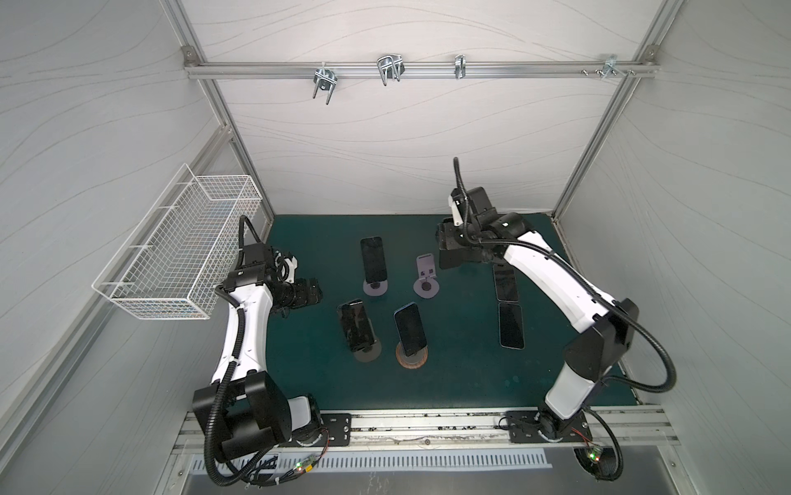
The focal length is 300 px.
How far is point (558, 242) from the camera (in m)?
1.174
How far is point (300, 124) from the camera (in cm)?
96.2
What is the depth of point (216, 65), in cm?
82.6
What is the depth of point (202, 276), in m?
0.592
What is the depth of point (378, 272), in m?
0.973
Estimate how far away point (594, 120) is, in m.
0.978
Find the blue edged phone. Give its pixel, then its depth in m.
(408, 323), 0.784 m
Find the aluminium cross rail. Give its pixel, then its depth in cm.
(611, 69), 79.2 cm
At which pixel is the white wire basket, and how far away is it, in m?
(174, 260), 0.699 m
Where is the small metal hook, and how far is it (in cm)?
(460, 69), 80.2 cm
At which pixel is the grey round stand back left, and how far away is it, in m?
(379, 289), 1.024 m
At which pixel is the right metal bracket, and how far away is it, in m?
(610, 66), 0.787 m
